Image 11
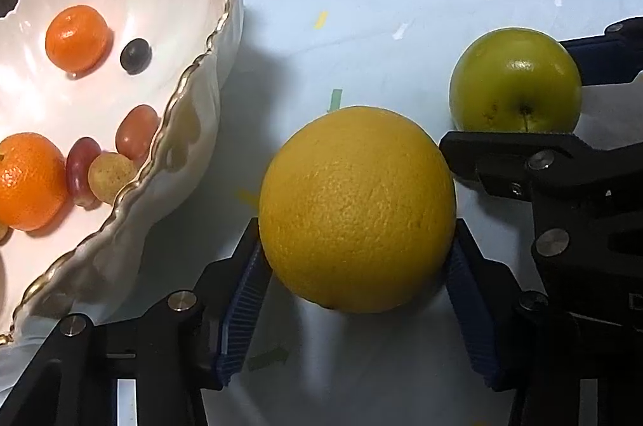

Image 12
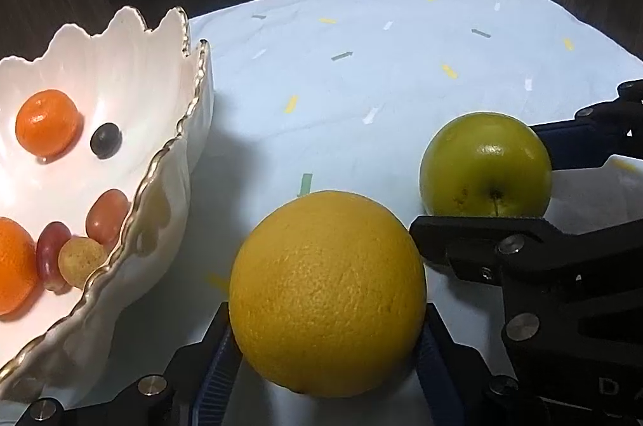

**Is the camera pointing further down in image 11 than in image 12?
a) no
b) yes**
b)

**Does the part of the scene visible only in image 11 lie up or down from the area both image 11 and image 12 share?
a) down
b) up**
a)

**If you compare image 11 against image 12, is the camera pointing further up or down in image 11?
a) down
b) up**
a)

